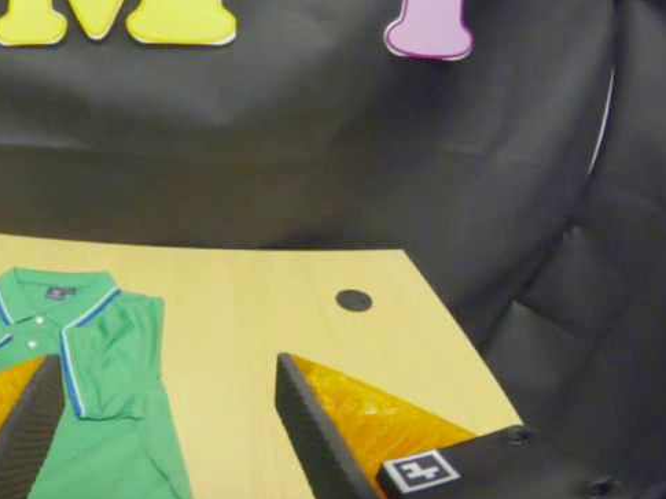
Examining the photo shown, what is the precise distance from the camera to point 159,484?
318 millimetres

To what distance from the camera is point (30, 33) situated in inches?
16.50

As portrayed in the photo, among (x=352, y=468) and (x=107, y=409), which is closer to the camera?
(x=352, y=468)

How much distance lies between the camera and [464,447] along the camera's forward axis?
0.092m

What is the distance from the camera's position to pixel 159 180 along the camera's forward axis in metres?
0.598

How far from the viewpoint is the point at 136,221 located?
0.629m

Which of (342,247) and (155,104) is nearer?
(155,104)

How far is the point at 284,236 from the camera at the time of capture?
2.370ft

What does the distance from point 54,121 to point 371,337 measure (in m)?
0.554

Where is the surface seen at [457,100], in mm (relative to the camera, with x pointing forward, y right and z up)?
(655, 217, 250)

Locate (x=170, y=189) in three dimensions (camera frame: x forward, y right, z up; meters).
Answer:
(0.613, -0.239, 0.099)

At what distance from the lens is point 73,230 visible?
0.609 m

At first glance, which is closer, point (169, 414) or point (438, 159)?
point (169, 414)

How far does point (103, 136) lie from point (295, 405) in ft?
1.826

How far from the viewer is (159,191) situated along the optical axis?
610mm

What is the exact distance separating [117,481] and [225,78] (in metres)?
0.557

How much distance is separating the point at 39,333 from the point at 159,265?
23.0 cm
